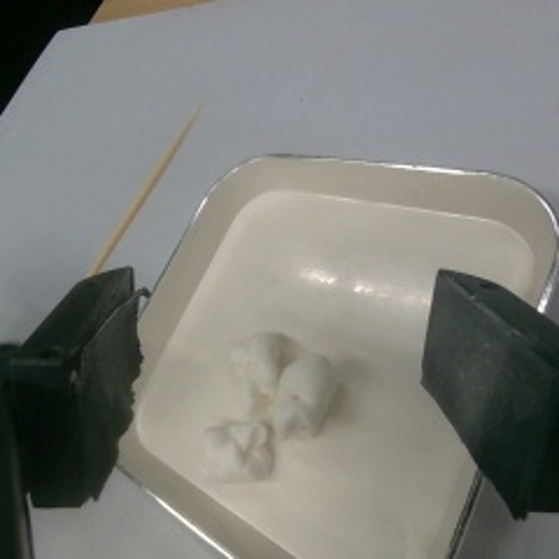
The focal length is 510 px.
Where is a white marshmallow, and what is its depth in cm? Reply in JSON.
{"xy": [306, 387], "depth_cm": 16.8}
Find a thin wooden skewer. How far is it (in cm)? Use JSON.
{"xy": [189, 122], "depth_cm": 31.7}
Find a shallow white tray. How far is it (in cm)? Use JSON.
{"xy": [320, 241], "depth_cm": 22.0}
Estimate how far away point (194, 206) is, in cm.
27.8
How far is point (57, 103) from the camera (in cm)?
44.2
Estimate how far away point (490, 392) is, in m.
0.081
